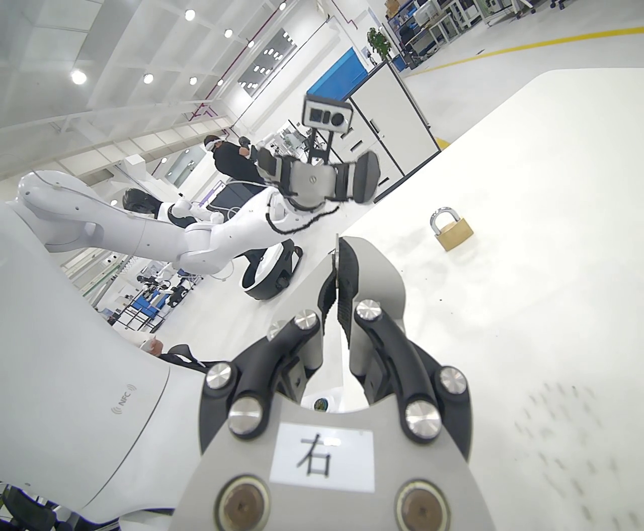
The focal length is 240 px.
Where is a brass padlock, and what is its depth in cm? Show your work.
Location: (453, 235)
Opposite edges: (435, 236), (460, 218)
Size in pixels = √((460 − 435)² + (236 − 218)²) = 31 px
Real size ≈ 4.0 cm
Depth = focal length × real size / size in pixels = 240 × 4.0 / 31 = 31.0 cm
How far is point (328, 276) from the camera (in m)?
0.108
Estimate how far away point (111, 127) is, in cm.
385.0
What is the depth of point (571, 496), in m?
0.130
